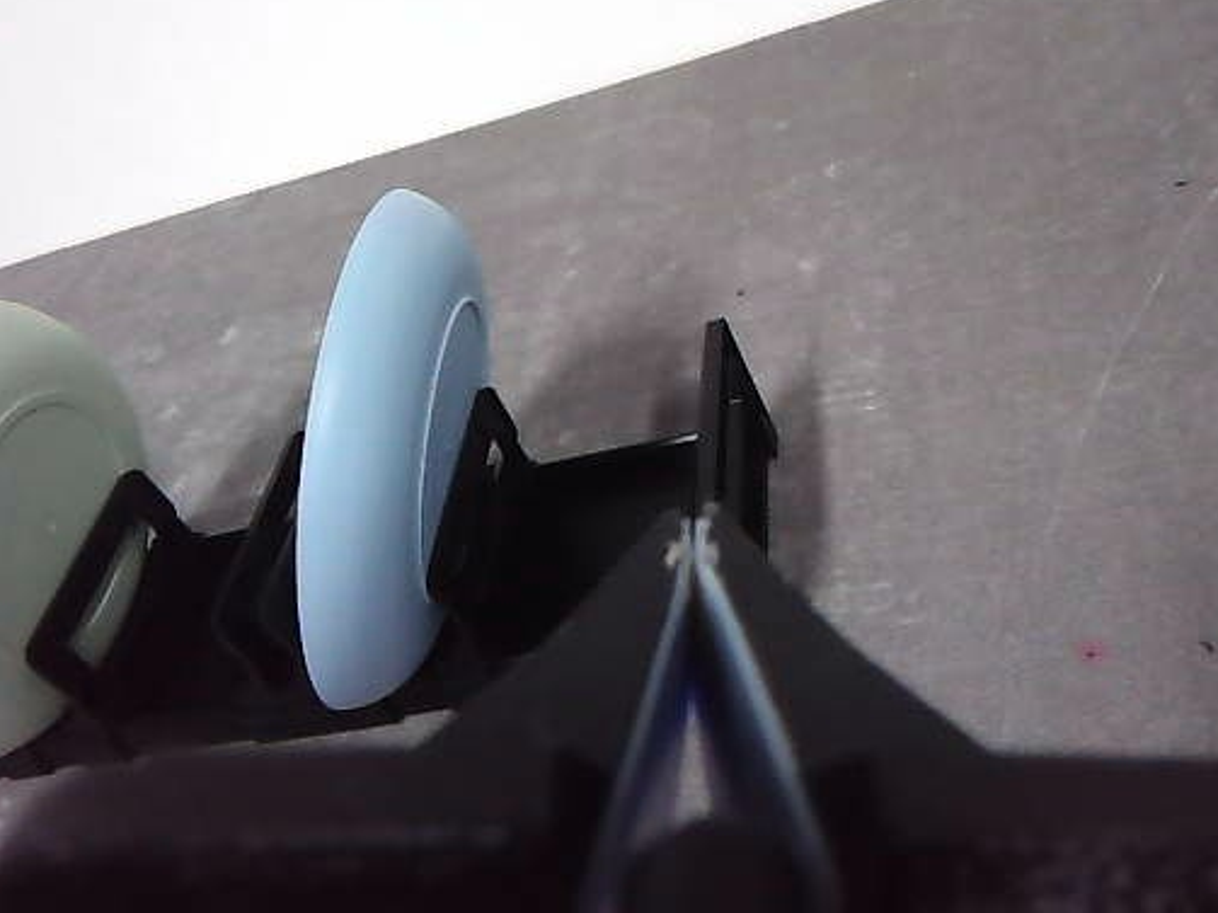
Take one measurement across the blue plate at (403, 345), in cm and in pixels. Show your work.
Physical span ≈ 18.1 cm
Edge pixels: (338, 708), (434, 204)
Span in the image = √((434 - 338)² + (708 - 204)²) = 513 px
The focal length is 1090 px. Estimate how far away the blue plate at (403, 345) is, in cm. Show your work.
Depth = focal length · physical span / span in the image = 1090 · 18.1 / 513 = 38.5 cm
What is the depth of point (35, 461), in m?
0.464
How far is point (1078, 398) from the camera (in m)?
0.459
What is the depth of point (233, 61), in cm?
84.0
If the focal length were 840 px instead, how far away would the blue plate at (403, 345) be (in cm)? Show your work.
Depth = focal length · physical span / span in the image = 840 · 18.1 / 513 = 29.6 cm
